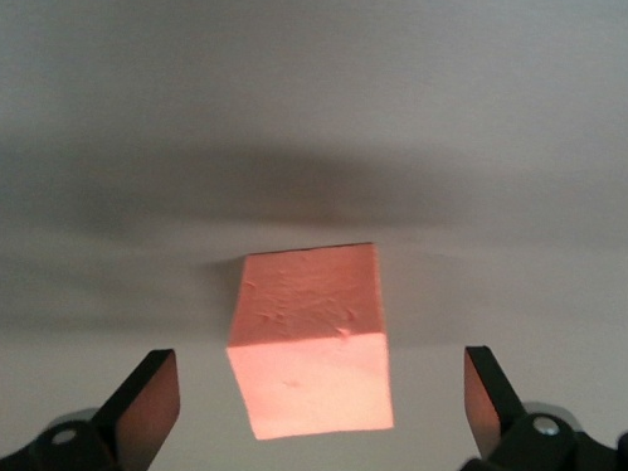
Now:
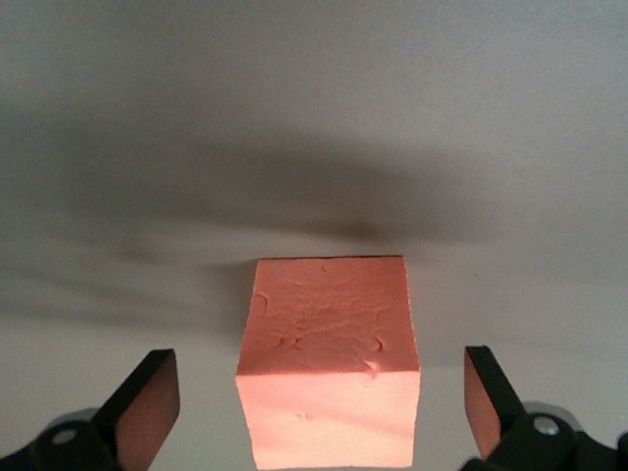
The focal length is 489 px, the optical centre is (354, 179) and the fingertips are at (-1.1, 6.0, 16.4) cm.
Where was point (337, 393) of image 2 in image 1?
[316, 358]
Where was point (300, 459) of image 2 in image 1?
[293, 426]
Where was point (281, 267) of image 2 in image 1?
[266, 260]
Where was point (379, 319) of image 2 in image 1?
[351, 295]
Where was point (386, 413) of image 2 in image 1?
[361, 374]
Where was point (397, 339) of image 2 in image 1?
[365, 309]
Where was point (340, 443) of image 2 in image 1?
[326, 408]
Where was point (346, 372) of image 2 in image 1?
[321, 338]
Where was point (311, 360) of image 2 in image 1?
[291, 331]
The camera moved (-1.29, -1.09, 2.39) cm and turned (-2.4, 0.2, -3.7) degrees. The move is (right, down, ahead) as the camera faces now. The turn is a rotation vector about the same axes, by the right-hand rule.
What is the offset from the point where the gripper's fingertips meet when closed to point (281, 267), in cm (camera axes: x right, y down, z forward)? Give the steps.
In image 1: (266, 260)
Lens distortion: small
Corrected for the turn = (266, 260) rotated by (2.4, -0.2, 3.7) degrees = (260, 233)
Shift in y = 233 - 267 = -34 px
Pixels from centre = 233 - 179 = 54 px
Depth = (focal length · move down - pixels from centre · move ahead) / shift = (489 · (-1.09) - 54 · 2.39) / (-34) = (-533.01 - 129.06) / (-34) = -662.07 / (-34) = 19.5 cm
Right of the camera = (x - centre x) · depth / focal length = (281 - 354) · 19.5 / 489 = -2.9 cm
Down from the camera = (y - centre y) · depth / focal length = (267 - 179) · 19.5 / 489 = 3.5 cm
Offset = (right, down, depth) - fingertips = (-2.9, 3.5, 19.5) - (-1.1, 6.0, 16.4) = (-1.8, -2.5, 3.1) cm
Between the fingers? no
